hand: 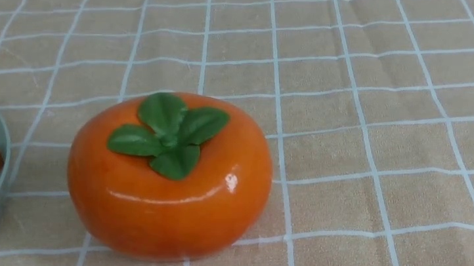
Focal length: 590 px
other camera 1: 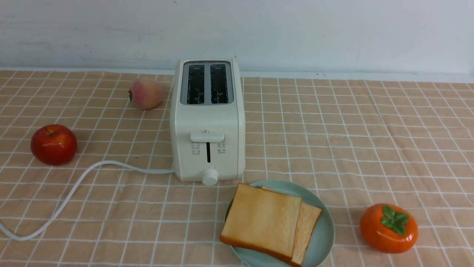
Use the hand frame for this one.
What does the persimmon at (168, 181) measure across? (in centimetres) around 8.7 centimetres
